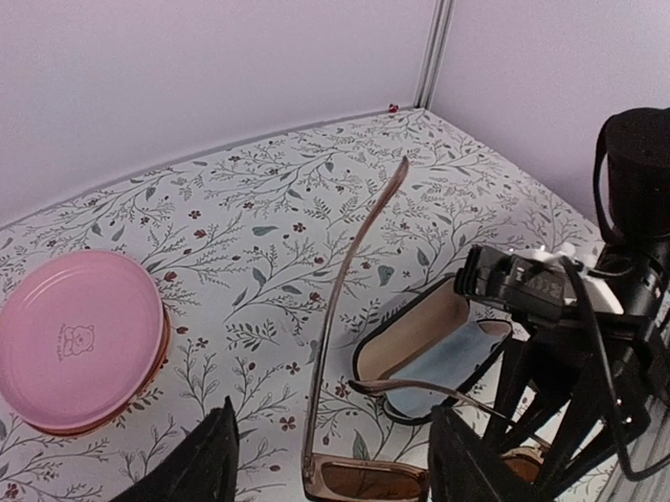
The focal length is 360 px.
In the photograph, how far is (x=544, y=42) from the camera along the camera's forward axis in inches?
20.98

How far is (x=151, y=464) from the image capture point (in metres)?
0.233

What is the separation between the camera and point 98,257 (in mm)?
331

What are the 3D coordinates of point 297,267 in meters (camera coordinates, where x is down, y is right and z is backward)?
(0.024, -0.039, -0.409)

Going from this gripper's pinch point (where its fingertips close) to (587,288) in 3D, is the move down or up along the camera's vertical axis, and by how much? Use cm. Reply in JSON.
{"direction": "up", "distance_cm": 3.0}

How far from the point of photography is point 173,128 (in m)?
0.526

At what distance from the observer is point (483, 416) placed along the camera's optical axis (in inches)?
11.65

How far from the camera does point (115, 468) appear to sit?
0.223 m

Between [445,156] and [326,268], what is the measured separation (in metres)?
0.376

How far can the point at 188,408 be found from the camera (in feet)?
0.904

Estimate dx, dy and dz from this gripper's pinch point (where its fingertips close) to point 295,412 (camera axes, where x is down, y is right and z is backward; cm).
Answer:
(9.4, -3.2, -19.5)

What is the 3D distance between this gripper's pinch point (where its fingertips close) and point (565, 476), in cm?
14.1

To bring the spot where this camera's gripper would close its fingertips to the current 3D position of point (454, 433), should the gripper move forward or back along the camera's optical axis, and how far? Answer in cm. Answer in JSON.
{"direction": "back", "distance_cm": 1.7}

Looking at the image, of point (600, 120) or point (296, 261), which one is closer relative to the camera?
point (296, 261)

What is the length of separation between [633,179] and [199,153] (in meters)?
0.599

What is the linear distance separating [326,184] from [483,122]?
1.491 ft

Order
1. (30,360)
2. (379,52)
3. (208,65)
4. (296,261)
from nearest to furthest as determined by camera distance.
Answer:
(30,360) < (296,261) < (208,65) < (379,52)

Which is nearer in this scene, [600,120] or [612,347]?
[612,347]

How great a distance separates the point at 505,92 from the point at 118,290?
780 mm

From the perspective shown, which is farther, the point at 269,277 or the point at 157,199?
the point at 157,199

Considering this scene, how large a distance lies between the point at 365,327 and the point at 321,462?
0.219m

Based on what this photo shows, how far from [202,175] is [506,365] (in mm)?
480

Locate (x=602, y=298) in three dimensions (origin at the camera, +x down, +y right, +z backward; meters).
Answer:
(0.028, 0.142, -0.150)

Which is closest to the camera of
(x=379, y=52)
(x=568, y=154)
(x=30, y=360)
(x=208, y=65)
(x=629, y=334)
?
(x=629, y=334)

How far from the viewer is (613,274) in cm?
16.6

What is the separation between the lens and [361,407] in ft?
0.975

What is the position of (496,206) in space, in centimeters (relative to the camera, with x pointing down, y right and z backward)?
(-6.5, 27.2, -54.6)
